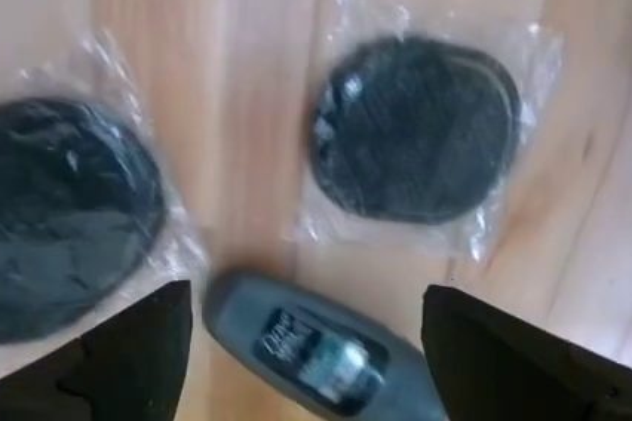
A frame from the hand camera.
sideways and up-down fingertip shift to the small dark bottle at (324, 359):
Right 1.4 cm, down 6.1 cm.
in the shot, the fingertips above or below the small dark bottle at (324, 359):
Above.
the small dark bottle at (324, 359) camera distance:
18.6 cm.
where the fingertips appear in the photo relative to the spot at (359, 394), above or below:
Above.
